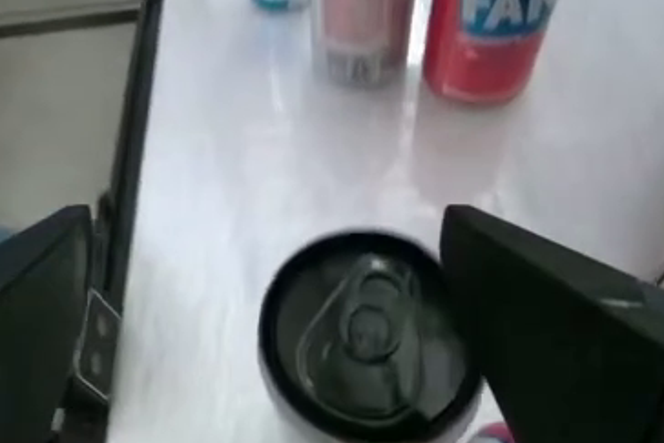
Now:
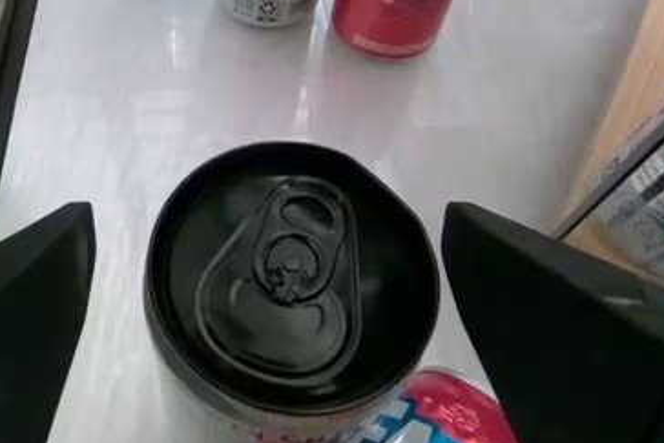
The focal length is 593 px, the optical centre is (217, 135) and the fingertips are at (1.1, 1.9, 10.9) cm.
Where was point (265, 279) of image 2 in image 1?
[349, 342]
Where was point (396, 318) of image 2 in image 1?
[450, 372]
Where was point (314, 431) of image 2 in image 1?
out of view
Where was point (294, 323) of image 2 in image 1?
[372, 377]
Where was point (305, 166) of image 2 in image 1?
[380, 248]
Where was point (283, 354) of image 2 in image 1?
[365, 402]
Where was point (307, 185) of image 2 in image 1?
[381, 264]
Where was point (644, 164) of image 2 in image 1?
out of view
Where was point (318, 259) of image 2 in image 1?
[389, 325]
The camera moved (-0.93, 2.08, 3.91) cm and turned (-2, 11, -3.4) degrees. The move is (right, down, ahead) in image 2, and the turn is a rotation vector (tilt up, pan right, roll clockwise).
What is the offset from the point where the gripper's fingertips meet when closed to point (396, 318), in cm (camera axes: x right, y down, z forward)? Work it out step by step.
In image 1: (450, 372)
Lens distortion: small
With the camera's turn undone = (450, 372) rotated by (2, -11, 3.4) degrees = (312, 346)
Parallax in x = 312 - 396 = -84 px
Pixels from centre = 312 - 217 = 95 px
Depth = (focal length * move right - pixels from centre * move ahead) / parallax = (593 * (-0.93) - 95 * 3.91) / (-84) = (-551.49 - 371.45) / (-84) = -922.94 / (-84) = 11.0 cm
Right of the camera = (x - centre x) * depth / focal length = (396 - 217) * 11.0 / 593 = 3.3 cm
Down from the camera = (y - centre y) * depth / focal length = (318 - 135) * 11.0 / 593 = 3.4 cm
Offset = (right, down, depth) - fingertips = (3.3, 3.4, 11.0) - (1.1, 1.9, 10.9) = (2.2, 1.5, 0.1) cm
Between the fingers? maybe
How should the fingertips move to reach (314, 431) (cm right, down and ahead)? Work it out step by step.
In image 1: out of view, so can't triangulate
Estimated depth: about 10.4 cm
Right of the camera = (x - centre x) * depth / focal length = (314 - 217) * 10.4 / 593 = 1.7 cm
Down from the camera = (y - centre y) * depth / focal length = (431 - 135) * 10.4 / 593 = 5.2 cm
Offset = (right, down, depth) - fingertips = (1.7, 5.2, 10.4) - (1.1, 1.9, 10.9) = (0.6, 3.3, -0.5) cm
Between the fingers? no
